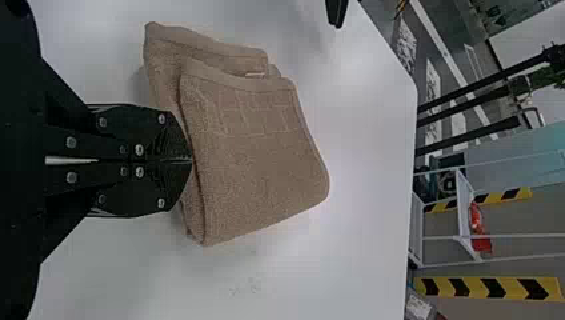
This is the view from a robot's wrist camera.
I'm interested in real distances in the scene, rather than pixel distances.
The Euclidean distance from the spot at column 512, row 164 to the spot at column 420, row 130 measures 1.02 m.
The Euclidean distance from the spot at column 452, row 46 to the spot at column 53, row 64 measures 5.80 m.
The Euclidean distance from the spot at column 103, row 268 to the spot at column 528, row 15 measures 6.54 m.
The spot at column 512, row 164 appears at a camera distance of 2.14 m.
